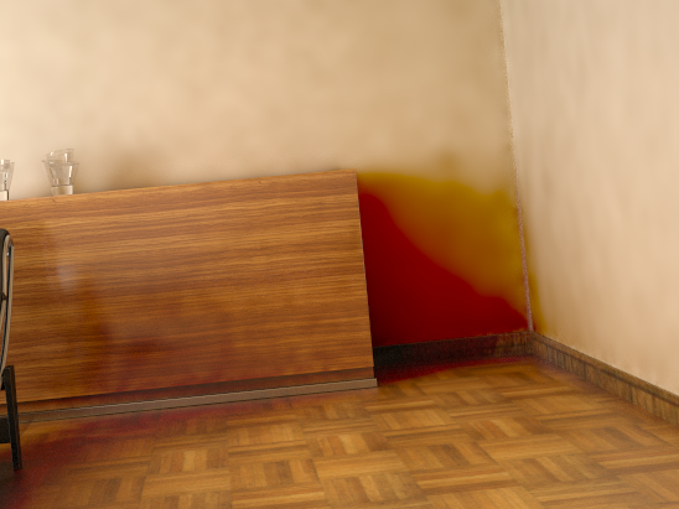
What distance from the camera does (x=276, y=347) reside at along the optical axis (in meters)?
4.49

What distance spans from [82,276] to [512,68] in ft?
6.87

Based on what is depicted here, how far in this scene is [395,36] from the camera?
492cm

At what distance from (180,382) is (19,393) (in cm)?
65

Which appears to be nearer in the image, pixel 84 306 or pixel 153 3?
pixel 84 306

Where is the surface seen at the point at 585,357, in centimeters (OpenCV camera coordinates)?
(95, 39, 436)

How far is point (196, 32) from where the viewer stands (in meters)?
4.81

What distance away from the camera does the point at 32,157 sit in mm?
4761

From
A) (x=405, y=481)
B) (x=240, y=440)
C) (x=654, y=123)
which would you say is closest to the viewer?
(x=405, y=481)

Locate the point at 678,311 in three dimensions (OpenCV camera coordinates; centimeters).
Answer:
(103, 17, 346)

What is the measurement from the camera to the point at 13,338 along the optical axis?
4.37 meters

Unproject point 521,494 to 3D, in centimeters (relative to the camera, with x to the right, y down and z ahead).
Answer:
(47, 62, 297)

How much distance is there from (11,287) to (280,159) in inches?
57.9

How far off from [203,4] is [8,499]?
2.42 metres

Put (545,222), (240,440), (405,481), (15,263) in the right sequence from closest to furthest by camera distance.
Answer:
(405,481), (240,440), (15,263), (545,222)

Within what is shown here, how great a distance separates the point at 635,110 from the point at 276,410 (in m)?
1.74

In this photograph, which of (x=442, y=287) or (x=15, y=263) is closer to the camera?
(x=15, y=263)

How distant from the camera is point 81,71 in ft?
15.6

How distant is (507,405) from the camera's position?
403 cm

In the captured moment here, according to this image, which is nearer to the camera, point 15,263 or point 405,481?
point 405,481

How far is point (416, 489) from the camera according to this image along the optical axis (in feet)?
10.1

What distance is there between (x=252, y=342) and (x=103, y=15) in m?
1.60

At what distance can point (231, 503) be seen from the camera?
10.1 ft
